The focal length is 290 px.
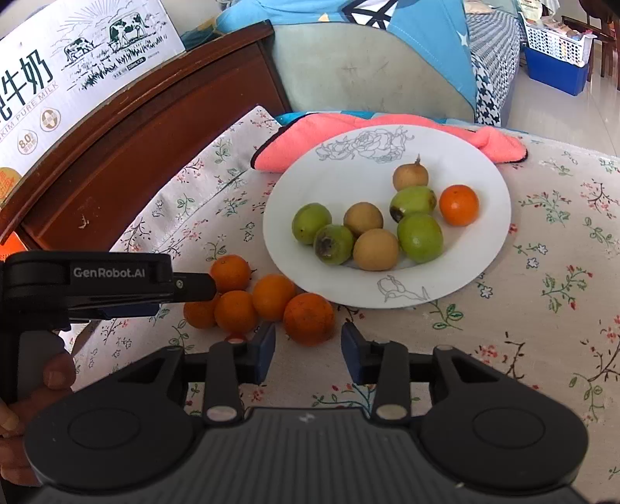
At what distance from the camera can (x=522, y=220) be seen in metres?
0.181

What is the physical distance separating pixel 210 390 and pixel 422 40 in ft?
1.284

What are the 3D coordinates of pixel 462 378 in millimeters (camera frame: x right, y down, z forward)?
(47, 35, 72)

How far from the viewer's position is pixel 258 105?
0.420 meters

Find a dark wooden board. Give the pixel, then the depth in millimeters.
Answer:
(135, 147), 295 millimeters

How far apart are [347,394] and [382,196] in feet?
0.519

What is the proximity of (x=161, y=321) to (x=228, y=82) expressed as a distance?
346mm

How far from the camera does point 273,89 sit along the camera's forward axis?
1.412 feet

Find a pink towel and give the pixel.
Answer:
[310,135]

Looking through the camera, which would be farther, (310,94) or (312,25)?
(310,94)

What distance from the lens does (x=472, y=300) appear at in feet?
0.520

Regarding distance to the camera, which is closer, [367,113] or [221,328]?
[221,328]

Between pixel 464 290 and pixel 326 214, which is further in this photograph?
pixel 326 214

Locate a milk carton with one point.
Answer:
(58, 77)

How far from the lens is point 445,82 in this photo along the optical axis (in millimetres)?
285

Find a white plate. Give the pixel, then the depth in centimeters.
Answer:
[484,248], 16.3 centimeters

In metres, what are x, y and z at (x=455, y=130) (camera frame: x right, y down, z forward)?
(0.158, -0.138, 0.254)

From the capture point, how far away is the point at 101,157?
0.264 meters

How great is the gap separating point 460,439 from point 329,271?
0.156 m

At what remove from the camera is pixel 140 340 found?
0.747 feet

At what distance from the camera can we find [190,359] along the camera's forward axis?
85 mm
